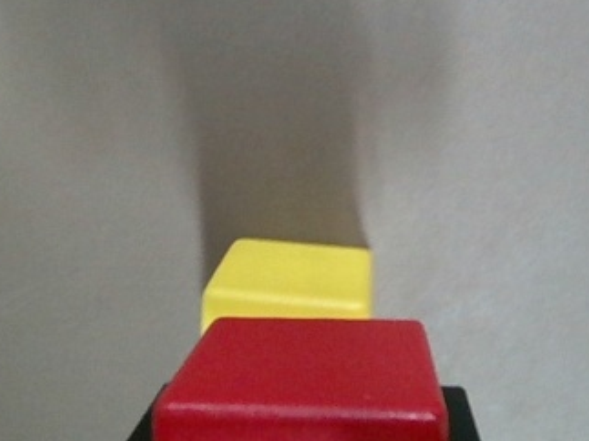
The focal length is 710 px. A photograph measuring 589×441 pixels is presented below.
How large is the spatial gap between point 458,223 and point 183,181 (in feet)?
0.327

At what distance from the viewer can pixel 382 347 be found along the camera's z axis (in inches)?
5.67

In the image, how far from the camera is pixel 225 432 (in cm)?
11.8

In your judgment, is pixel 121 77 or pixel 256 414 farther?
pixel 121 77

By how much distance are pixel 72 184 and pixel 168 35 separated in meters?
0.066

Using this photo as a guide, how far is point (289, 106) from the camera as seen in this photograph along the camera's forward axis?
245 mm

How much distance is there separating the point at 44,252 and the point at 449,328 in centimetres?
15.3

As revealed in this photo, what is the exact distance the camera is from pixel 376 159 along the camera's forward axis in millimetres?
246

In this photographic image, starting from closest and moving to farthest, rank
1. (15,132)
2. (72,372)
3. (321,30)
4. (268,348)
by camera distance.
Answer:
1. (268,348)
2. (321,30)
3. (15,132)
4. (72,372)

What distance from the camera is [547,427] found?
268 millimetres

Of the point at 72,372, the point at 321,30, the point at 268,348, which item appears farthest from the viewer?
the point at 72,372

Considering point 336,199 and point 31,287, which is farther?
point 31,287

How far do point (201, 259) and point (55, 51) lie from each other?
0.292 ft

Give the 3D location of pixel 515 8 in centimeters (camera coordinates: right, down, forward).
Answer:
(7.3, -7.0, 22.6)

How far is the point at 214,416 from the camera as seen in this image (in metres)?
0.118

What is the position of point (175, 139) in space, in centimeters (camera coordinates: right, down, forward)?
(-4.1, -2.9, 25.3)

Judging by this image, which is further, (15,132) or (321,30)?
(15,132)

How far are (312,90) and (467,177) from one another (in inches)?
2.45

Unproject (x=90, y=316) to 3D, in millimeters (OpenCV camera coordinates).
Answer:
(-77, 36, 277)

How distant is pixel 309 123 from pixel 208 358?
12.7 centimetres

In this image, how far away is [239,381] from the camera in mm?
126

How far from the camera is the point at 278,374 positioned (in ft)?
0.425

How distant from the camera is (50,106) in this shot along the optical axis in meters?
0.255
